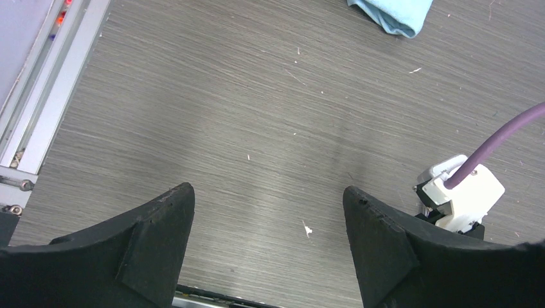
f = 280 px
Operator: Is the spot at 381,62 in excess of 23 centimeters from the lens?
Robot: Yes.
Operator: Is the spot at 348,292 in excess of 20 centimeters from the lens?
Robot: Yes.
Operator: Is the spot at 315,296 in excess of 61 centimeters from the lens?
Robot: No.
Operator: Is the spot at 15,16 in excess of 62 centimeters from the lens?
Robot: No.
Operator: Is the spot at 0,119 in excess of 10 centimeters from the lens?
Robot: Yes.
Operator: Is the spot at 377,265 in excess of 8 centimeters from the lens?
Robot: Yes.
